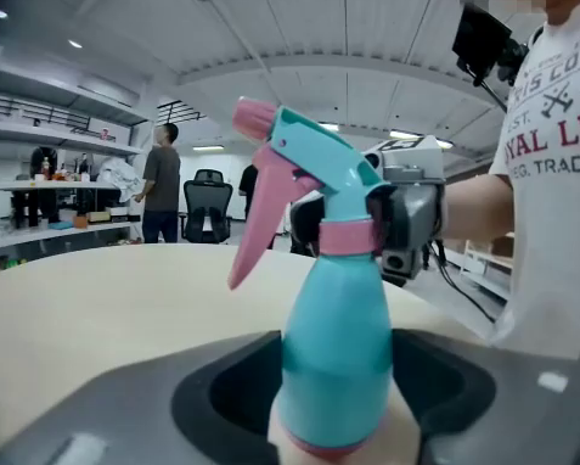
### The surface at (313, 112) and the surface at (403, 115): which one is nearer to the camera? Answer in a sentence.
The surface at (403, 115) is closest.

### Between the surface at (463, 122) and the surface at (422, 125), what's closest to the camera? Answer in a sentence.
That would be the surface at (463, 122).

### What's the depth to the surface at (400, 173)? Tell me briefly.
Somewhere near 0.15 m.

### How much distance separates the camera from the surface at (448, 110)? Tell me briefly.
Approximately 2.01 m.

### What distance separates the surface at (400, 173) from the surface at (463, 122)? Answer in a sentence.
It comes to 4.04 m.

